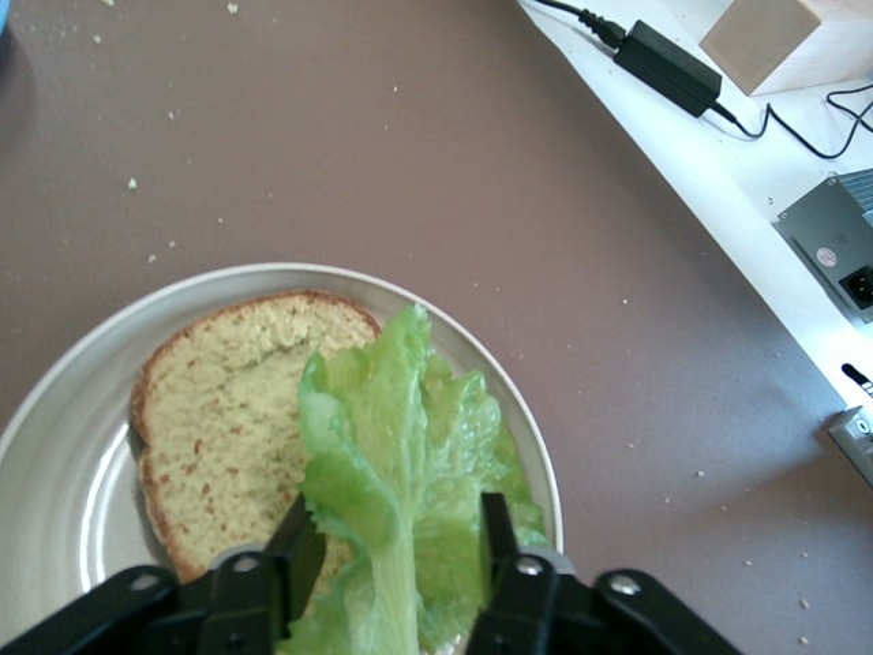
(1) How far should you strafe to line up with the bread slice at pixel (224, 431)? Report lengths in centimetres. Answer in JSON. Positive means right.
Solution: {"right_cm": -6.7}
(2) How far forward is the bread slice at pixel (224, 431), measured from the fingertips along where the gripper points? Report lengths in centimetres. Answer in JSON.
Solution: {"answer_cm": 2.9}
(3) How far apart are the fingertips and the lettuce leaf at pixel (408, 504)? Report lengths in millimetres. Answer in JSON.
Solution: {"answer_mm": 23}
